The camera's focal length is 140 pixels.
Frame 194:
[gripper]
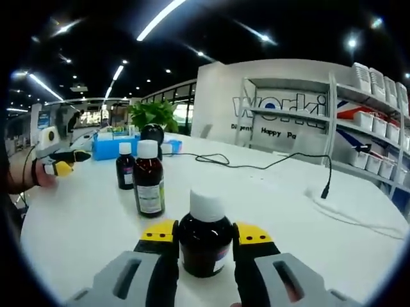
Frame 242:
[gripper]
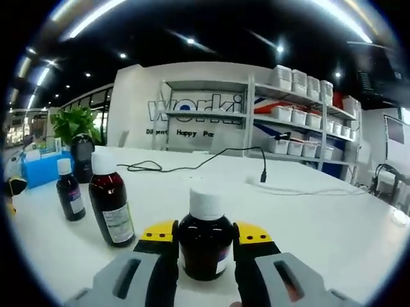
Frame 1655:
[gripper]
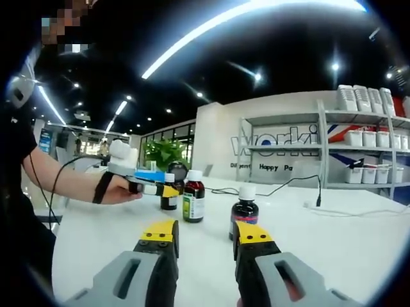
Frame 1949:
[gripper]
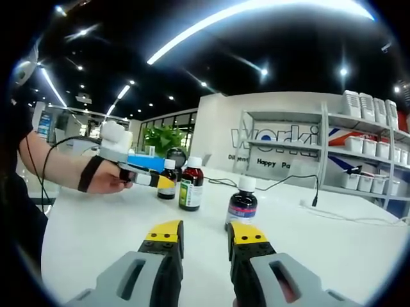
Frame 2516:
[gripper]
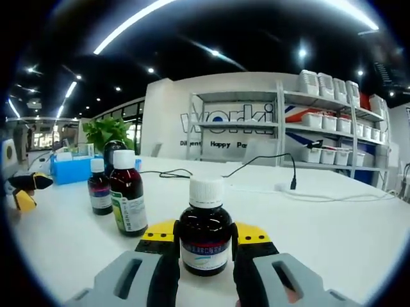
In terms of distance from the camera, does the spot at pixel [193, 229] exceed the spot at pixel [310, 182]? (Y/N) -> N
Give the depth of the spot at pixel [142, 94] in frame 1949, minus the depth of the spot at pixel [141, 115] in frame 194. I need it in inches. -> 129.4in
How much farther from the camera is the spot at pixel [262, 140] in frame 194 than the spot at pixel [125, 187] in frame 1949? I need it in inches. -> 90.6in
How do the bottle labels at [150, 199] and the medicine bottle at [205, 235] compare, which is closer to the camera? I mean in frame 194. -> the medicine bottle
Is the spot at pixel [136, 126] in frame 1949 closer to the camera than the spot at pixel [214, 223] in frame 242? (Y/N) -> N
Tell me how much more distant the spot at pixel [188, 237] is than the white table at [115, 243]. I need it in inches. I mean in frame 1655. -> 2.8in
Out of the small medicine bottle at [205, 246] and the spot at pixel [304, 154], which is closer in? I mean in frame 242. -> the small medicine bottle at [205, 246]
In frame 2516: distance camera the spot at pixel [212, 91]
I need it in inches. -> 85.1in
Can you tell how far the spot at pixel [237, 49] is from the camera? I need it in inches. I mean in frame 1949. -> 70.6in
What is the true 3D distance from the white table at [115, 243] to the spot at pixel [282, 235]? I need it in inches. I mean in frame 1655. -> 11.7in
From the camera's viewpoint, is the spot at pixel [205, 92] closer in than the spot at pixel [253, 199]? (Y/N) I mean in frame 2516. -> N
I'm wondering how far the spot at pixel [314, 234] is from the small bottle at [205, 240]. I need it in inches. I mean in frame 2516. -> 7.3in
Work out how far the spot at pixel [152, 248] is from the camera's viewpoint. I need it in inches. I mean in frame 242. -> 2.4in
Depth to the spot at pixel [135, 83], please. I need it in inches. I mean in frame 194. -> 180.4in
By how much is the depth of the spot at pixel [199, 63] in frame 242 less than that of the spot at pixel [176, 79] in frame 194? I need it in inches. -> 76.6in
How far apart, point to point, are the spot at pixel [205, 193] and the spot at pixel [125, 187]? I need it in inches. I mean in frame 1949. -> 10.0in
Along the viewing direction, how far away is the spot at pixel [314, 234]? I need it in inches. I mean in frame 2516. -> 5.5in
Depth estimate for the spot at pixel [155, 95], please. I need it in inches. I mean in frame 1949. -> 158.9in
